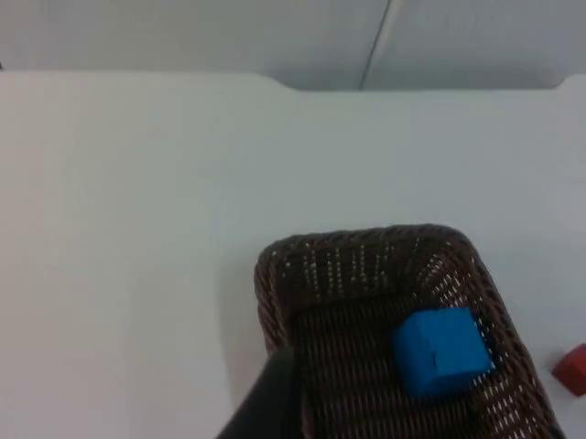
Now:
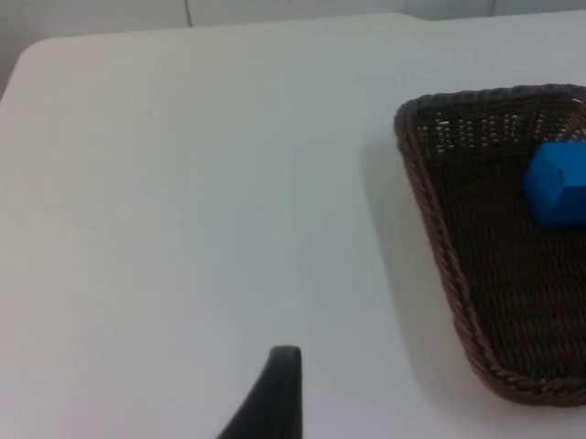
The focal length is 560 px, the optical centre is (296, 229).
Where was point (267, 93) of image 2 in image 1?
[99, 188]
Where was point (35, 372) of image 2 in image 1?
out of view
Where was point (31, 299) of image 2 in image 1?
out of view
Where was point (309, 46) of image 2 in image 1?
[155, 117]
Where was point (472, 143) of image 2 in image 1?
[340, 283]
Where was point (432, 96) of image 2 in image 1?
[300, 237]
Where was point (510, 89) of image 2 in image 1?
[383, 230]
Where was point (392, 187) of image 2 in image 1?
[250, 336]
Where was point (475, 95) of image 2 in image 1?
[346, 236]
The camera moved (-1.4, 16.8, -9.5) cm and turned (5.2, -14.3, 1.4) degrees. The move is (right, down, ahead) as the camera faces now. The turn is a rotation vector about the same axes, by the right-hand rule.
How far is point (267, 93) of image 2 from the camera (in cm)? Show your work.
Same point in image 1: (99, 188)
Lens distortion: small
Without the rotation = (99, 188) rotated by (-5.2, 14.3, -1.4) degrees = (246, 243)
Disparity in y = 243 - 93 = 150 px
Pixels from centre = 243 - 229 = 14 px
Depth = (focal length × move down - pixels from centre × move ahead) / disparity = (560 × 16.8 - 14 × (-9.5)) / 150 = (9408 - (-133)) / 150 = 9541 / 150 = 63.6 cm
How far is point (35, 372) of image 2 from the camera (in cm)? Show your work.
Same point in image 1: out of view, so can't triangulate
Depth by eye ≈ 42.7 cm
